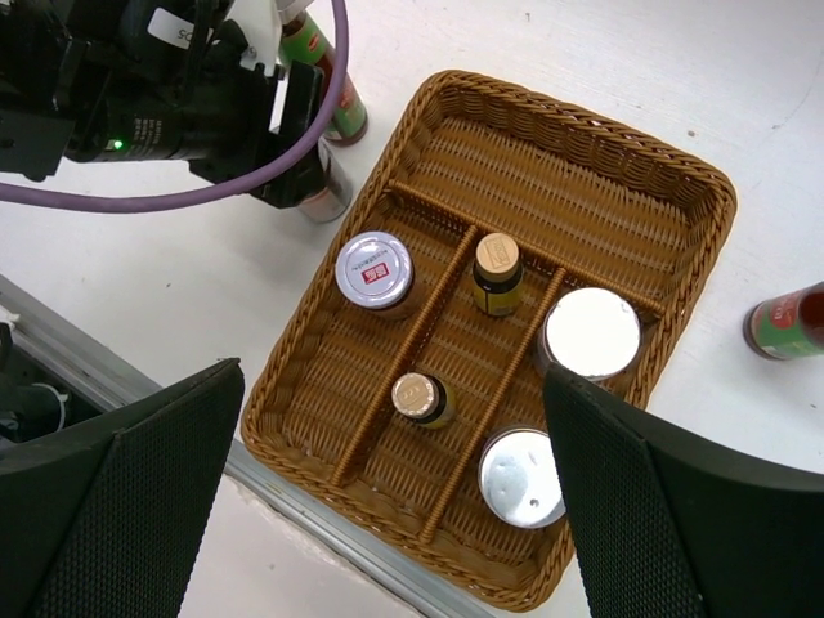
Q1. Question for the scene: gripper goes 20 in ahead in its facing direction — is the white-lidded jar near (374, 269) still beyond it?
A1. no

Q2. Give the straight-line distance between the wicker tray near (605, 206) and the tool tip. Use inches.
A2. about 15.4 in

Q3. left shift needed to align gripper with the white-lidded jar near (374, 269)?
A3. yes

